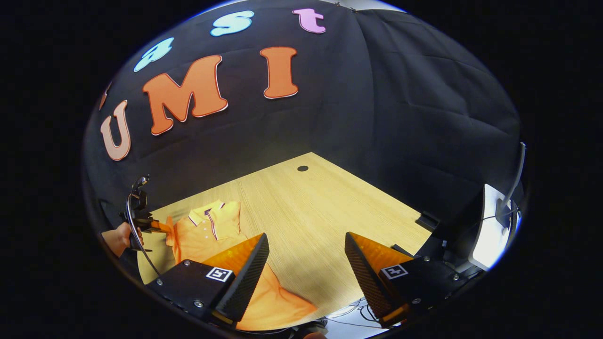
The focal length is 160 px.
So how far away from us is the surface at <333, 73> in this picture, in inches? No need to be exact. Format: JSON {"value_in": 24}
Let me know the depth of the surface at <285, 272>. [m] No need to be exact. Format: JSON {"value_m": 0.28}
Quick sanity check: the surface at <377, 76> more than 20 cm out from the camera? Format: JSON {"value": true}
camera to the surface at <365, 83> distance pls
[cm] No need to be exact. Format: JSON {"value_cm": 54}
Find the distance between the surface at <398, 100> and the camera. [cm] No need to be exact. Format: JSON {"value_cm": 47}
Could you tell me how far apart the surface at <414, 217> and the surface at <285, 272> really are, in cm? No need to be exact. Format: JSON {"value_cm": 39}
